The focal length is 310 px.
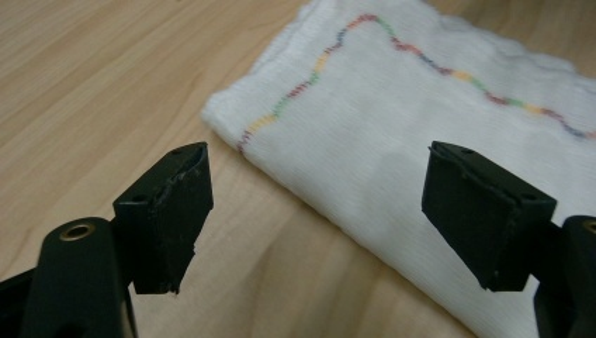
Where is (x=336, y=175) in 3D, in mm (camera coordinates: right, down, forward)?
(17, 3, 129)

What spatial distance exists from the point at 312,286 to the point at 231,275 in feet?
0.110

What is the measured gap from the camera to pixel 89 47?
19.2 cm

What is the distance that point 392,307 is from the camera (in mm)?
116

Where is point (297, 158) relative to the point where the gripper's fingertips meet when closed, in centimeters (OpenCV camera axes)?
(-1.0, -1.1, 2.1)

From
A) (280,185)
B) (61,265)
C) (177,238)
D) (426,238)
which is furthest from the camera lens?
(280,185)

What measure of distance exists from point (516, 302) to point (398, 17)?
149mm

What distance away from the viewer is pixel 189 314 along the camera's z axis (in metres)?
0.119

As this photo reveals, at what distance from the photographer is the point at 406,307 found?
11.5cm

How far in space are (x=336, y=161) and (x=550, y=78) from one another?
11.7cm

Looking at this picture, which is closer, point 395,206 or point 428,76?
point 395,206

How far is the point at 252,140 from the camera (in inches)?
5.38

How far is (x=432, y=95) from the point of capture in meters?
0.145

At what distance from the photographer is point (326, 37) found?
0.170 metres

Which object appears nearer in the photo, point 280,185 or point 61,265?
point 61,265

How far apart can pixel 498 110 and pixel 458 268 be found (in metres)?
0.077

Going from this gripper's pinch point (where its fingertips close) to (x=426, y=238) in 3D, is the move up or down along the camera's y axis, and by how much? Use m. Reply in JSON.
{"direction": "down", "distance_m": 0.021}

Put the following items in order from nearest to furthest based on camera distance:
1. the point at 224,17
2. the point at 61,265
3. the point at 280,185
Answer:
the point at 61,265 < the point at 280,185 < the point at 224,17

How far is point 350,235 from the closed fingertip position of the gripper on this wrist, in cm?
2.9

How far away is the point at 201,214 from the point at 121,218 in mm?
24

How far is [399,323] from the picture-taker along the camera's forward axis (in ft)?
0.372

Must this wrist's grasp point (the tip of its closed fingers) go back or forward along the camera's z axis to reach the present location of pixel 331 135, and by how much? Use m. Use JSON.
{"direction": "forward", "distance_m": 0.024}

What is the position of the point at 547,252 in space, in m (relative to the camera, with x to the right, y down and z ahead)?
(0.054, 0.018, 0.065)

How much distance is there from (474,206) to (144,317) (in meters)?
0.123

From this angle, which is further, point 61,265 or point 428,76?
point 428,76

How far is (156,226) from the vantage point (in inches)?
2.61

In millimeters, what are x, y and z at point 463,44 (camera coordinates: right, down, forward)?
(88, -65, 159)
